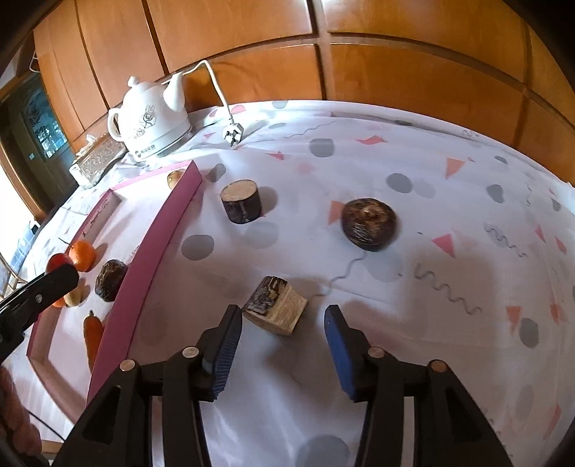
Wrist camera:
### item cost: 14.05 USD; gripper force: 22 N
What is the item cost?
14.05 USD

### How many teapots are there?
There is one teapot.

### Estimate the distance between the camera and the tablecloth at (413,323). Give it in cm.
12.3

### the depth at pixel (409,299) (cm)?
13.4

### what is distance of pixel (306,230) to the camera
Give it in cm.
18.5

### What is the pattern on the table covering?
It has grey dots, reddish triangles and squiggly lines on white.

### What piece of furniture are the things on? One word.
Table

### Please determine how far apart pixel (199,117) and the tablecloth at (413,323) are. Give it in cm.
52.9

